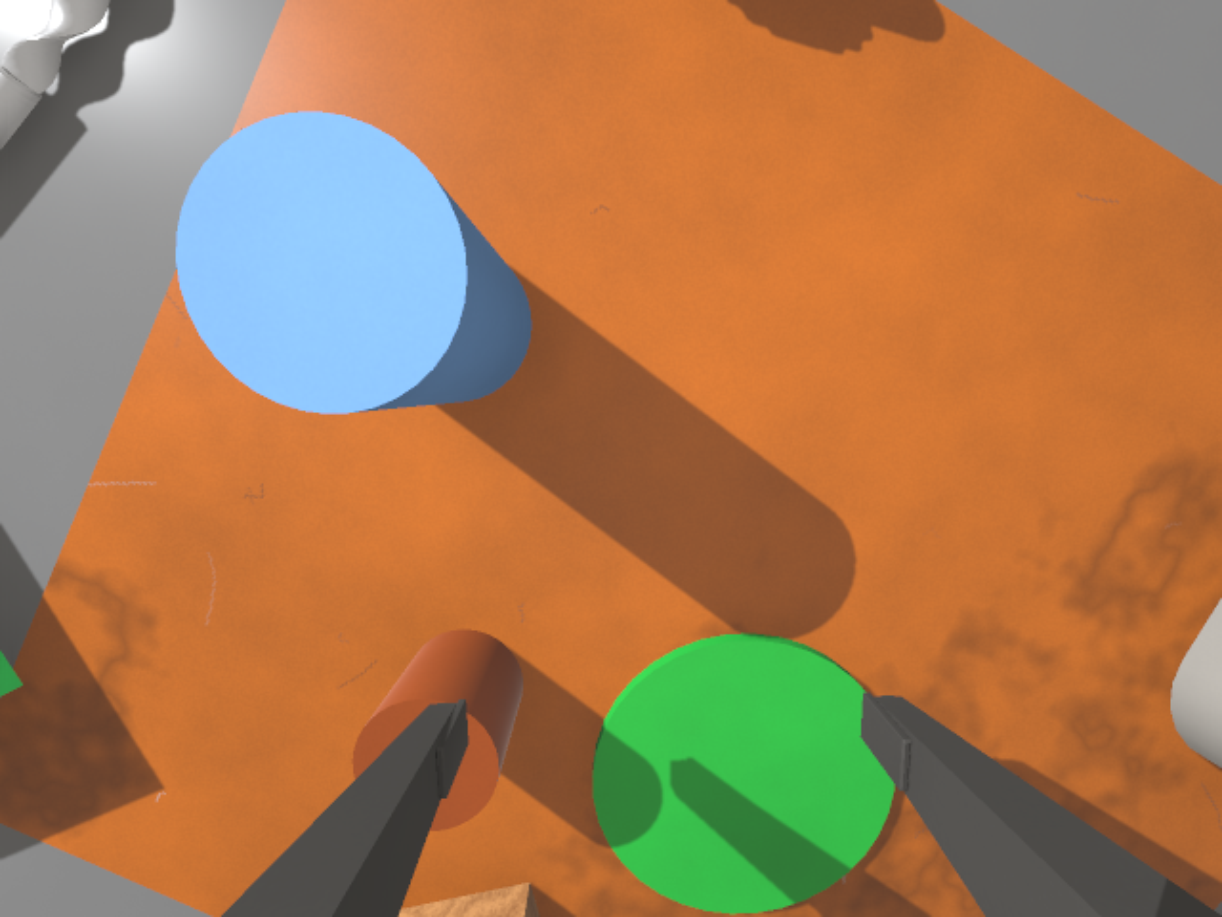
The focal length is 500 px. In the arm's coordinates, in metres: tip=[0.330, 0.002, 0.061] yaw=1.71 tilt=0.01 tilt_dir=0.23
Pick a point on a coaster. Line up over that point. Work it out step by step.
Coaster: at (739, 774)
Going straight down, the gripper lands at: (648, 624)
Offset right in the image: about 0.025 m
Offset up in the image: about -0.044 m
Image right, in the arm's axes = (cos(yaw), sin(yaw)) = (cos(1.71), sin(1.71)) = (-0.139, 0.990)
Image up, in the arm's axes = (-sin(yaw), cos(yaw)) = (-0.990, -0.139)
Move = offset right * image right + offset up * image up = 0.025 * (-0.139, 0.990) + (-0.044) * (-0.990, -0.139) = (0.040, 0.031) m
Target = tip + move = (0.330, 0.002) + (0.040, 0.031) = (0.370, 0.033) m
Length of the move = sqrt(0.040^2 + 0.031^2) = 0.051 m
Lined up to begin with (within 0.02 m)? 0.051 >= 0.02, so no
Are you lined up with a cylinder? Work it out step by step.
Cylinder: at (451, 679)
Going straight down, the gripper lands at: (648, 624)
Offset right in the image: about -0.048 m
Offset up in the image: about -0.001 m
Image right, in the arm's axes = (cos(yaw), sin(yaw)) = (cos(1.71), sin(1.71)) = (-0.139, 0.990)
Image up, in the arm's axes = (-sin(yaw), cos(yaw)) = (-0.990, -0.139)
Move = offset right * image right + offset up * image up = -0.048 * (-0.139, 0.990) + (-0.001) * (-0.990, -0.139) = (0.008, -0.047) m
Target = tip + move = (0.330, 0.002) + (0.008, -0.047) = (0.338, -0.045) m
Length of the move = sqrt(0.008^2 + (-0.047)^2) = 0.048 m
Lined up (within 0.02 m)? 0.048 >= 0.02, so no
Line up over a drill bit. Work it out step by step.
Drill bit: at (41, 60)
Going straight down, the gripper lands at: (648, 624)
Offset right in the image: about -0.140 m
Offset up in the image: about 0.143 m
Image right, in the arm's axes = (cos(yaw), sin(yaw)) = (cos(1.71), sin(1.71)) = (-0.139, 0.990)
Image up, in the arm's axes = (-sin(yaw), cos(yaw)) = (-0.990, -0.139)
Move = offset right * image right + offset up * image up = -0.140 * (-0.139, 0.990) + 0.143 * (-0.990, -0.139) = (-0.122, -0.158) m
Target = tip + move = (0.330, 0.002) + (-0.122, -0.158) = (0.208, -0.156) m
Length of the move = sqrt((-0.122)^2 + (-0.158)^2) = 0.200 m
Lined up to begin with (within 0.02 m)? 0.200 >= 0.02, so no
